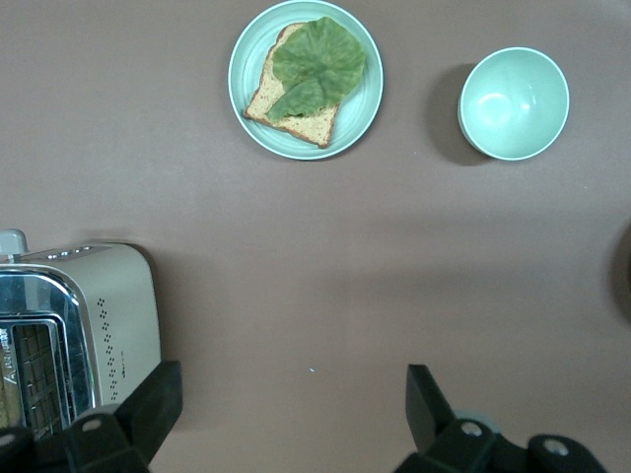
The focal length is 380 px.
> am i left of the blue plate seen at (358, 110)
yes
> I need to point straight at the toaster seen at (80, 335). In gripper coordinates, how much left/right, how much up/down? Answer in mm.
224 millimetres to the left; 49 millimetres down
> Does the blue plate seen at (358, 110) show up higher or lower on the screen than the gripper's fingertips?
higher
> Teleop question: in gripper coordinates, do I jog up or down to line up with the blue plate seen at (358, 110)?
up
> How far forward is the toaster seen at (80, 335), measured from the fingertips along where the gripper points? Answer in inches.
8.0 inches
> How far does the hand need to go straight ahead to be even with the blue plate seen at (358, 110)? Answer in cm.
36.3 centimetres
